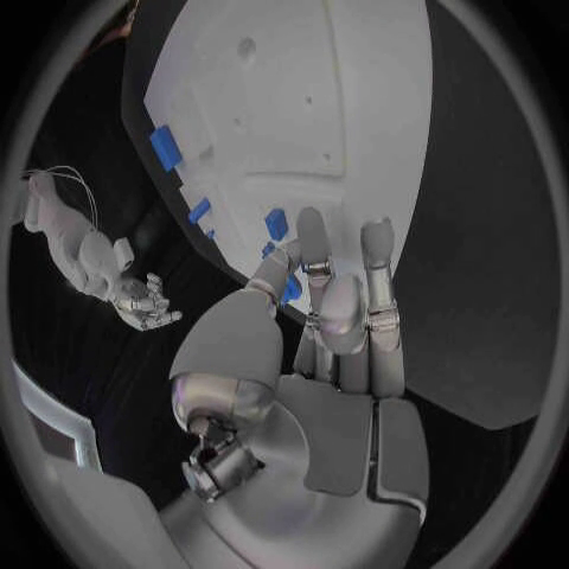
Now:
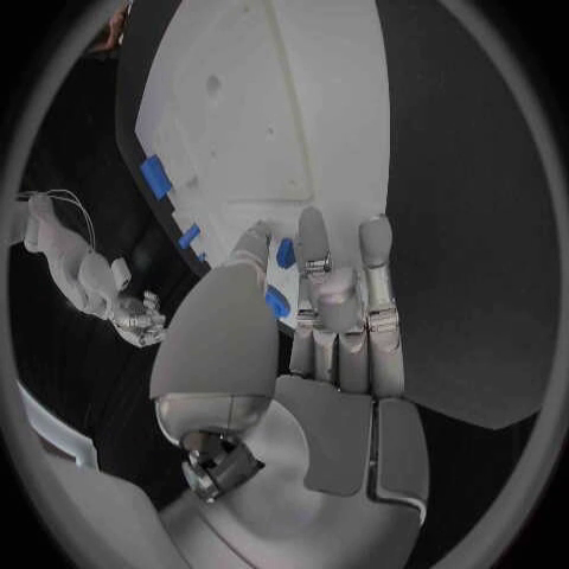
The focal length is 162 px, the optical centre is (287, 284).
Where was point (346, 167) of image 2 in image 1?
[384, 150]
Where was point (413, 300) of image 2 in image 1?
[431, 290]
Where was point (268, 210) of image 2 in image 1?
[294, 185]
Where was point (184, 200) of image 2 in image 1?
[195, 174]
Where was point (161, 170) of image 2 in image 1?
[172, 141]
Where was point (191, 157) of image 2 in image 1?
[209, 125]
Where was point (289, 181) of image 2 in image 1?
[324, 156]
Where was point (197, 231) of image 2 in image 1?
[207, 207]
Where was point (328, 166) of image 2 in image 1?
[366, 146]
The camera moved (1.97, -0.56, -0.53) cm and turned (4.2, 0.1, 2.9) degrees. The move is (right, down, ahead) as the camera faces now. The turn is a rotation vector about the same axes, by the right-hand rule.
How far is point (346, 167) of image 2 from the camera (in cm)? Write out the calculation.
Same point in image 1: (384, 150)
Lens distortion: too large to triangulate
Depth ≈ 8.4 cm
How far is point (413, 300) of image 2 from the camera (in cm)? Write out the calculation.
Same point in image 1: (431, 290)
Lens distortion: too large to triangulate
Depth ≈ 11.7 cm
